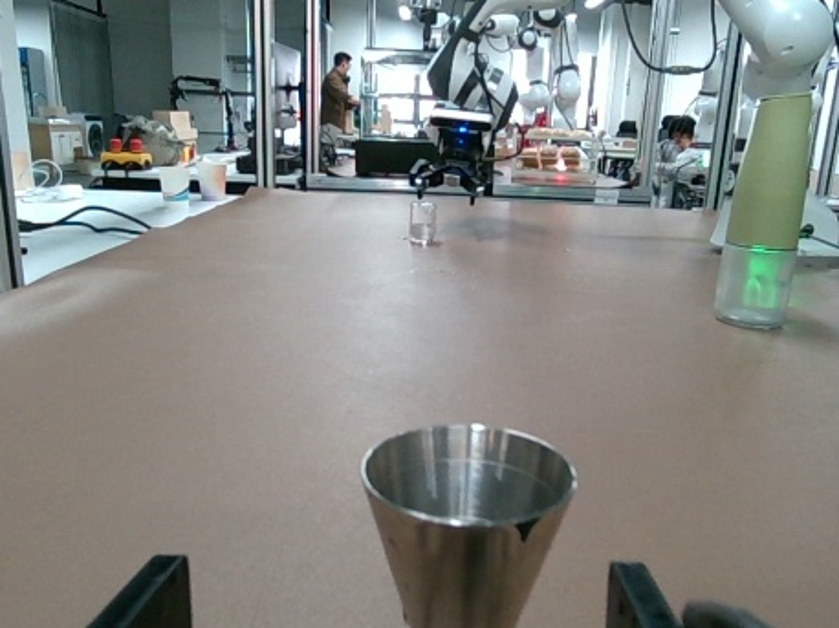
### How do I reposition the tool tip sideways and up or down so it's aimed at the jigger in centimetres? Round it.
right: 2 cm; up: 2 cm

